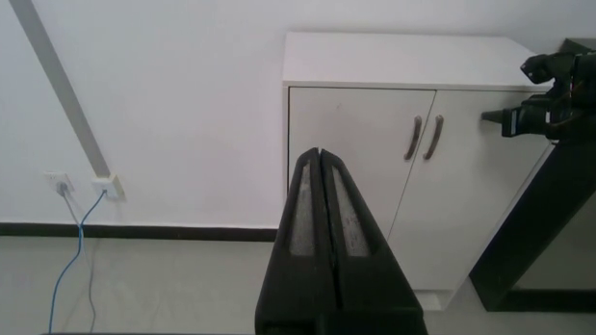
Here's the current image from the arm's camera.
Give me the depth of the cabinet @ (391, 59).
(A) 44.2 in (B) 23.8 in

(B) 23.8 in

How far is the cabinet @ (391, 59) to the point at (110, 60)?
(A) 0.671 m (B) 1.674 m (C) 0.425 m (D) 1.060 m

(A) 0.671 m

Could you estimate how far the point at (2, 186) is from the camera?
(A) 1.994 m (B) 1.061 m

(B) 1.061 m

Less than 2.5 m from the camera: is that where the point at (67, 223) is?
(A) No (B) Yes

(B) Yes

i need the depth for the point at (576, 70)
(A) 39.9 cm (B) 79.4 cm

(A) 39.9 cm

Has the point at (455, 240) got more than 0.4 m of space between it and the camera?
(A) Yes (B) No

(A) Yes

